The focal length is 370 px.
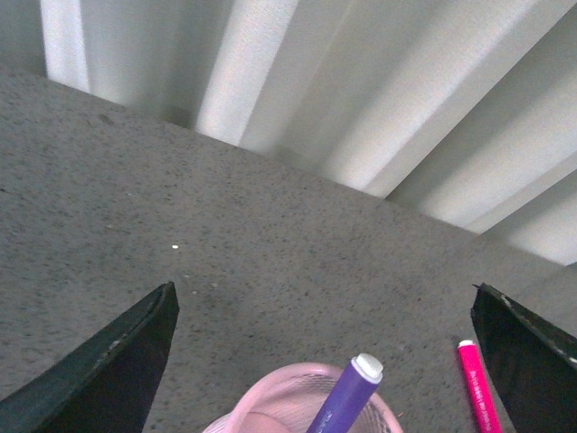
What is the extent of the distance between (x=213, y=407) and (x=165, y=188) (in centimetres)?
17.9

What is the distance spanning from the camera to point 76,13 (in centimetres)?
27.8

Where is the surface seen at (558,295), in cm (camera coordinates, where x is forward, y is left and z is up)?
(49.6, -37.2, -10.9)

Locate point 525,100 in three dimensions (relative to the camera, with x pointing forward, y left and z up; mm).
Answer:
(360, -235, 115)

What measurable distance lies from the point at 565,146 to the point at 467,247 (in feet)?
0.51

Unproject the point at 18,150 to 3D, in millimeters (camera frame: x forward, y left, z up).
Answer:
(277, 206, 50)

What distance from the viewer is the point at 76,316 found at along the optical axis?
0.22 meters

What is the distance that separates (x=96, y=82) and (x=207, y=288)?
0.22 m

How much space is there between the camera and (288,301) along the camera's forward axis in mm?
296

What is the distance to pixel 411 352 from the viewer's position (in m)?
0.32

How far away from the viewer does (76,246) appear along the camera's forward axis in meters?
0.25

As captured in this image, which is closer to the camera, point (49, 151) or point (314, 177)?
point (49, 151)

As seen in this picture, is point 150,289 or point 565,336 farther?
point 150,289

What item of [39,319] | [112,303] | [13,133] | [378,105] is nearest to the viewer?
[39,319]

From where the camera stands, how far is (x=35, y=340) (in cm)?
20.7

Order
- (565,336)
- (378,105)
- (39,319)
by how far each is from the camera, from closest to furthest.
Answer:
(565,336)
(39,319)
(378,105)

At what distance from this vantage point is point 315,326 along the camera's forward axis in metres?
0.29

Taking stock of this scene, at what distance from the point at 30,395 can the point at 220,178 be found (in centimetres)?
29.7

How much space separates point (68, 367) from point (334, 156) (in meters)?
0.38

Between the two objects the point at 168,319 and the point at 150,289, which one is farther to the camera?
the point at 150,289

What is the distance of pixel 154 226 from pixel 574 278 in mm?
598

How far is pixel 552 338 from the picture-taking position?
0.247ft

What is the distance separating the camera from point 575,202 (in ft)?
1.59
